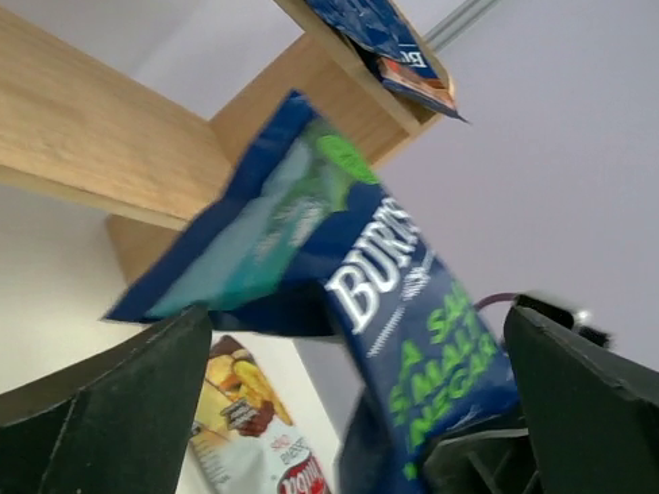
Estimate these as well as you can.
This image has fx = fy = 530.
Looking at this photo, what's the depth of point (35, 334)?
557 mm or so.
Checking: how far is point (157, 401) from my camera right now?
About 114 mm from the camera.
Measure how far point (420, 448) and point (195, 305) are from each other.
approx 108 mm
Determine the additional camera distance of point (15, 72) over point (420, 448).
Point (15, 72) is farther by 229 mm.
